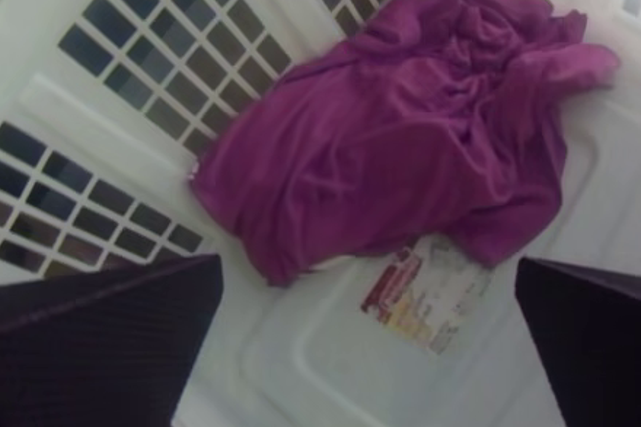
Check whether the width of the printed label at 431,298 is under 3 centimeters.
No.
